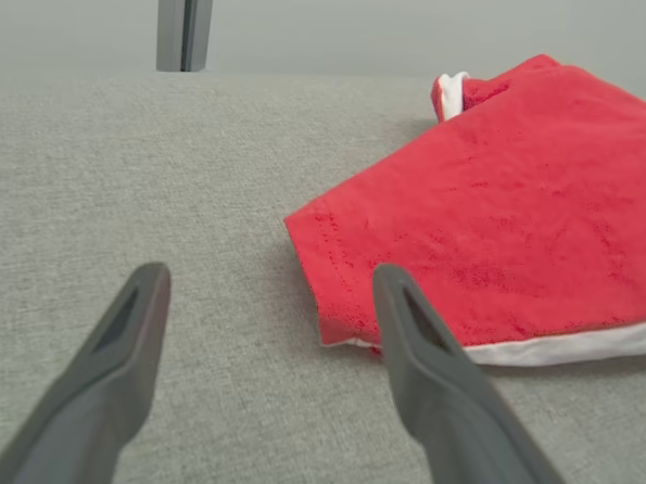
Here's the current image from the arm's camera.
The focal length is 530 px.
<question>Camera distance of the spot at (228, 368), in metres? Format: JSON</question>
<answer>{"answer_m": 0.162}</answer>
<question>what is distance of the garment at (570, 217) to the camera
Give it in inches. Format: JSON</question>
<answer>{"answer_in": 8.0}</answer>
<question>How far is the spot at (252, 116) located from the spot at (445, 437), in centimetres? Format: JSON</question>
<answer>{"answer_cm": 25.9}</answer>
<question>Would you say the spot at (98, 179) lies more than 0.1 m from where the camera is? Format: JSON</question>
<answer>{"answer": true}</answer>
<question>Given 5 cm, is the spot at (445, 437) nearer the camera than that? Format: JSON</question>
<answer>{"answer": false}</answer>
